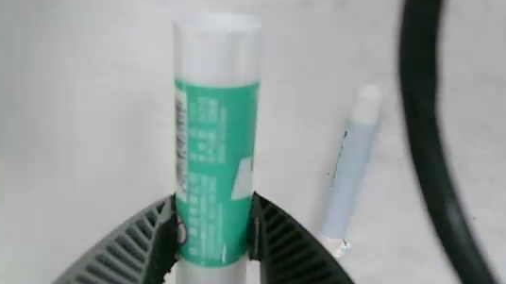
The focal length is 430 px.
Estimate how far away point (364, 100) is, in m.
0.187
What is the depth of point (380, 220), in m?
0.206
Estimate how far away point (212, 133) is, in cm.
10.7
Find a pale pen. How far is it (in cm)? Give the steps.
Location: (349, 175)
Edges: (336, 166), (365, 173)
Size in the image = √((365 − 336)² + (173 − 166)²) = 30 px
Real size ≈ 1.3 cm
Distance from the camera = focal length × real size / size in the image = 430 × 1.3 / 30 = 18.6 cm
